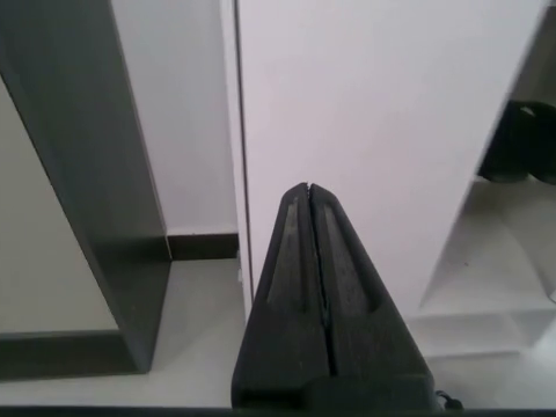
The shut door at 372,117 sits 13.3 in from the camera.
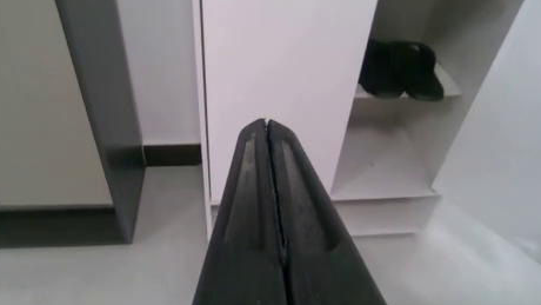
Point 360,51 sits 22.7 in from the camera.
